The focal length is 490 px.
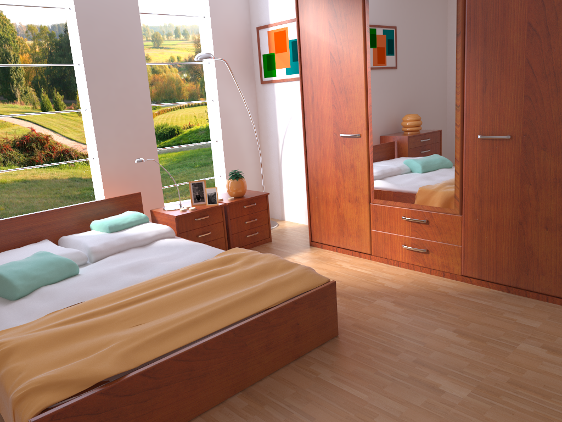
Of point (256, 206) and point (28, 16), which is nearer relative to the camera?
point (256, 206)

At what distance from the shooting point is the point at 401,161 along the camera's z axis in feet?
10.4

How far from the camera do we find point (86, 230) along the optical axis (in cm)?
353

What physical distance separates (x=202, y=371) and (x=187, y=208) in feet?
6.32

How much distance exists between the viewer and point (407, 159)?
3.14 meters

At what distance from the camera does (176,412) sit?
1.86 meters

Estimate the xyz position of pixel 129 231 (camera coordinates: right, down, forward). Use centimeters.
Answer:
(-103, 14, 330)

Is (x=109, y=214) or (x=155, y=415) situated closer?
(x=155, y=415)

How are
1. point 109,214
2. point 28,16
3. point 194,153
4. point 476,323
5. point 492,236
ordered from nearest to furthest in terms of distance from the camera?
1. point 476,323
2. point 492,236
3. point 109,214
4. point 28,16
5. point 194,153

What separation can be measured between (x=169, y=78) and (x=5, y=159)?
81.8 inches

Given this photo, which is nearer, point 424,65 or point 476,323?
point 476,323

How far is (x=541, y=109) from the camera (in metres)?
2.50

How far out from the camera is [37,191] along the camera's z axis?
546cm

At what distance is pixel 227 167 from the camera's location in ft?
15.2

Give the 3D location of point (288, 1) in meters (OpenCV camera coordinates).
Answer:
(0.06, -1.81, 4.22)

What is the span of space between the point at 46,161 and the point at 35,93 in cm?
74

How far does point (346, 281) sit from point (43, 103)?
410 centimetres

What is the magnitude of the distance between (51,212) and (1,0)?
3.02 m

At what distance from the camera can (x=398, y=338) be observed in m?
2.41

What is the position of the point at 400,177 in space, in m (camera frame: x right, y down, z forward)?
(0.79, -0.22, 3.21)

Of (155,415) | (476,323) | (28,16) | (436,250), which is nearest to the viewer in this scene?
(155,415)

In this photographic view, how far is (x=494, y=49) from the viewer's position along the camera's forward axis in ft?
8.56

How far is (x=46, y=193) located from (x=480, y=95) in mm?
4718
